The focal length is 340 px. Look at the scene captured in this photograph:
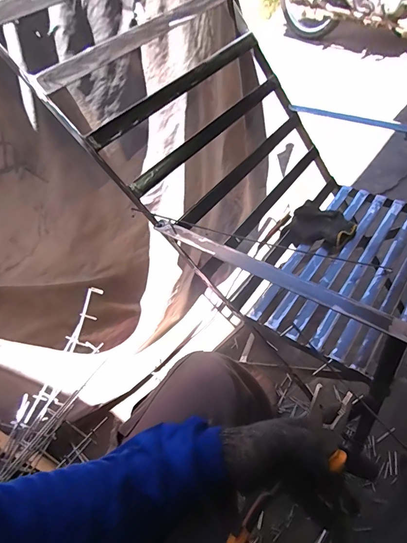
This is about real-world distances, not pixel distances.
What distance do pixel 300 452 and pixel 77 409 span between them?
29.19 inches

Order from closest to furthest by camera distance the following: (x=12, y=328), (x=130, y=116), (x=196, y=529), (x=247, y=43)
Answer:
(x=196, y=529)
(x=130, y=116)
(x=247, y=43)
(x=12, y=328)

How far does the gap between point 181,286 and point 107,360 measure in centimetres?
28.3

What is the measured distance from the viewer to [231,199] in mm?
1151

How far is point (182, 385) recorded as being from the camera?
434 mm

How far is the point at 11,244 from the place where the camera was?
28.65 inches

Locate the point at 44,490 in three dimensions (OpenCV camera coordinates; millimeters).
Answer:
(-136, 197, 321)

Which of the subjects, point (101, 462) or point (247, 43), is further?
point (247, 43)

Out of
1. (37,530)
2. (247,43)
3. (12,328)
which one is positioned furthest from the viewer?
(12,328)

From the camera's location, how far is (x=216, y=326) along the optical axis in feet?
3.540

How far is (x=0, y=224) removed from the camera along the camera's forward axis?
688mm

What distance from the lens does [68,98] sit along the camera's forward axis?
659 mm

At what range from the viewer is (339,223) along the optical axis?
0.678 meters

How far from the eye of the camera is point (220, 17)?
0.870 m

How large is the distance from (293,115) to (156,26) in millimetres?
296

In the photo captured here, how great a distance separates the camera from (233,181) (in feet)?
2.045

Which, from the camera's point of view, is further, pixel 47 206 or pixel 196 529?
pixel 47 206

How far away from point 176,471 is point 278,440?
0.111 metres

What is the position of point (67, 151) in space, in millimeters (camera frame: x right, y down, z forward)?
(-245, -222, 723)

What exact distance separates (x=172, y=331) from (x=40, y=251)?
43.7cm

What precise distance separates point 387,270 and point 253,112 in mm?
825

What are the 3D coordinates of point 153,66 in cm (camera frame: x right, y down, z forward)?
(-8.8, -40.8, 75.1)

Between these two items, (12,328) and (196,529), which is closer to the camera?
(196,529)
